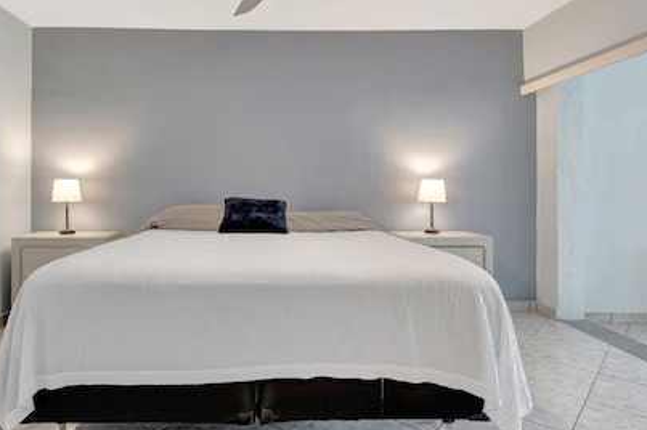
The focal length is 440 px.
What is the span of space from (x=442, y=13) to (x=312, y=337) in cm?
285

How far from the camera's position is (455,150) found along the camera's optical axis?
390 centimetres

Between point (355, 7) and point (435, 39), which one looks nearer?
point (355, 7)

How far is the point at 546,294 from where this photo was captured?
12.7ft

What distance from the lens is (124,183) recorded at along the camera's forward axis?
3.53 metres

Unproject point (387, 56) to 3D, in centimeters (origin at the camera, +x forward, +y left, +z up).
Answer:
(379, -53, 137)

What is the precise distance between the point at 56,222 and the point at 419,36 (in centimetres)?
348

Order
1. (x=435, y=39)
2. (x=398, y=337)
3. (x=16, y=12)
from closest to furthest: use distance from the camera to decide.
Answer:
(x=398, y=337)
(x=16, y=12)
(x=435, y=39)

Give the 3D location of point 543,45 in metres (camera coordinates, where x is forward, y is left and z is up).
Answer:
(3.63, -1.71, 1.35)

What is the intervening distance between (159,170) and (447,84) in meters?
2.57

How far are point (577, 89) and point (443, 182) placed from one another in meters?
1.22

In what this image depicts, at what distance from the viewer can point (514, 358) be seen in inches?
65.8

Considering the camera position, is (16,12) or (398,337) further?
(16,12)

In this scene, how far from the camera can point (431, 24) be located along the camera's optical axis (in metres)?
3.67

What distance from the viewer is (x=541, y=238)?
155 inches

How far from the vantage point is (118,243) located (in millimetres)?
2314

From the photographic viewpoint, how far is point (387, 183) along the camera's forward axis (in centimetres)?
385

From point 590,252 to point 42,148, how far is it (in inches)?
179

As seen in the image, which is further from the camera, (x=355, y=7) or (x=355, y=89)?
(x=355, y=89)

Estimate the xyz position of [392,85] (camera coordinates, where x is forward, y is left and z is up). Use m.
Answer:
(3.81, -0.57, 1.12)

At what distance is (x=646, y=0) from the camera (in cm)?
269

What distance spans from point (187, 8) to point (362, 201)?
6.83ft

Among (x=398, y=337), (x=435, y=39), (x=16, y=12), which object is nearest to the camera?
(x=398, y=337)
